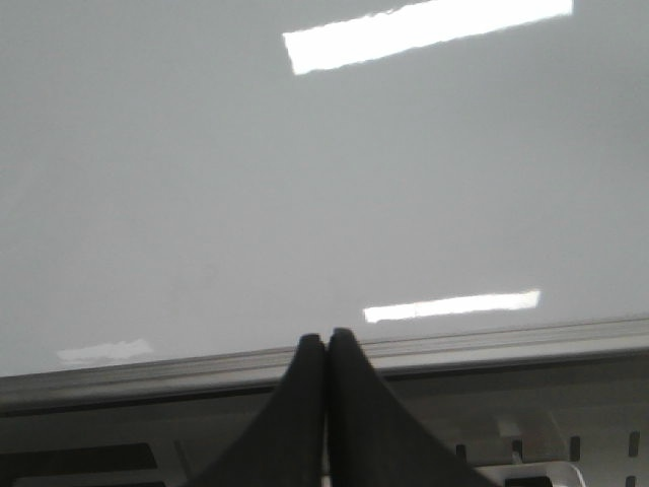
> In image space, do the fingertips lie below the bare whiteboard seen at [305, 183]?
Yes.
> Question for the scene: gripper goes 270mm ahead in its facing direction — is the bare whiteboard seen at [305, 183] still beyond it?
No
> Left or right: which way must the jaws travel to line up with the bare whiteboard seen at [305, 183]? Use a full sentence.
With the gripper as reference, the bare whiteboard seen at [305, 183] sits to the left.
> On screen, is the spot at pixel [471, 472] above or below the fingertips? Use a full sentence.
The spot at pixel [471, 472] appears below the fingertips in the image.
